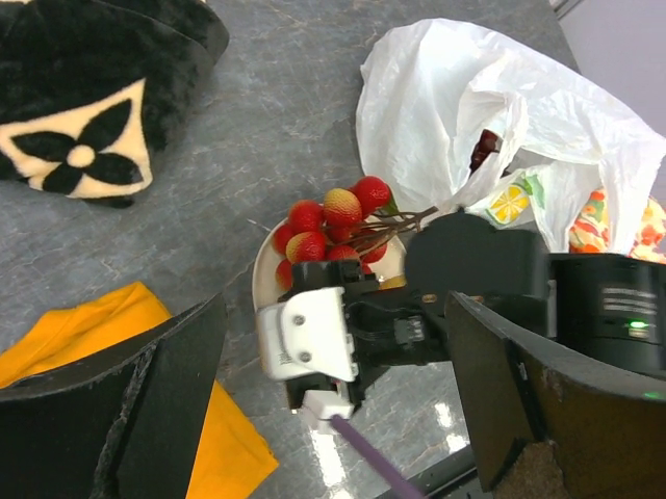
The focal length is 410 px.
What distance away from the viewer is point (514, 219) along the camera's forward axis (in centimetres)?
53.0

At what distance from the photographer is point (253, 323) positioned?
1.433ft

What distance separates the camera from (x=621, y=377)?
0.238 ft

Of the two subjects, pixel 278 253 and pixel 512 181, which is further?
pixel 512 181

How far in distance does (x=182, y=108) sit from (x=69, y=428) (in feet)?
1.33

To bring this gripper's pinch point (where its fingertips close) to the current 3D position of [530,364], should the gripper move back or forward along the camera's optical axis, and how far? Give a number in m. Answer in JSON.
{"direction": "back", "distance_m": 0.064}

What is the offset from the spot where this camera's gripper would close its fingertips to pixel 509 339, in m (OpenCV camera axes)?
(0.043, 0.003, -0.052)

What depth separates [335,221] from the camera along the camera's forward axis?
0.39 m

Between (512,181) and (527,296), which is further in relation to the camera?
(512,181)

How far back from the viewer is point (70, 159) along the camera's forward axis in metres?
0.35

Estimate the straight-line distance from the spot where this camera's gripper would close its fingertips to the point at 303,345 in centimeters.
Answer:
8.1

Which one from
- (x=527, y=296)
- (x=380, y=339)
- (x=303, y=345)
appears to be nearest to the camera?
(x=527, y=296)

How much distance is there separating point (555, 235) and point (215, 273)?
0.41m

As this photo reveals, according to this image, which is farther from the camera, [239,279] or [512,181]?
[512,181]

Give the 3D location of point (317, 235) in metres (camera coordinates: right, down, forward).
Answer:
(-0.021, -0.015, 0.400)

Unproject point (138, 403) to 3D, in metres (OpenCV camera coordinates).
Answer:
(-0.042, 0.032, 0.085)

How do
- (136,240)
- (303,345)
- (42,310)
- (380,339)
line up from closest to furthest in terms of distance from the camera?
1. (303,345)
2. (380,339)
3. (42,310)
4. (136,240)

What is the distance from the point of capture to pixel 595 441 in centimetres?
6.3

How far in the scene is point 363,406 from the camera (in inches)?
18.09

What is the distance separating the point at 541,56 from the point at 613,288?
0.40 meters

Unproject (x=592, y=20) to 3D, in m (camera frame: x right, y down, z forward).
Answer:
(0.524, -0.477, 0.833)

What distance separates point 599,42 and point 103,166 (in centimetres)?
94.9

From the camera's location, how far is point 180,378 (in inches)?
4.20

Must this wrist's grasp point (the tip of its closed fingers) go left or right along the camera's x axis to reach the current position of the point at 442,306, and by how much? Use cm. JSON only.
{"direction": "right", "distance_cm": 5.2}

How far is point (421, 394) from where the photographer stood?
1.620 feet

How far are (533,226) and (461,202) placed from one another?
349 mm

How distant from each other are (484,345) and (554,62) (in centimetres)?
51.2
